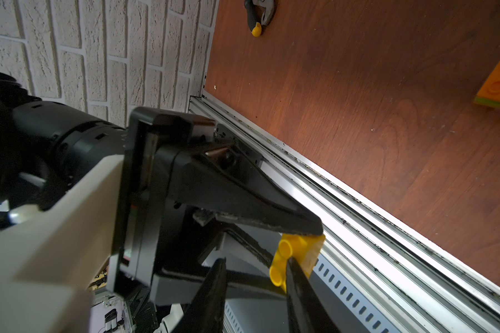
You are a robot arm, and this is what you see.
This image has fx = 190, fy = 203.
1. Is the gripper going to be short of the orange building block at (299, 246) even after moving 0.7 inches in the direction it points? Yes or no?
no
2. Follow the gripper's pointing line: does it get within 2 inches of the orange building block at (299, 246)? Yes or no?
yes
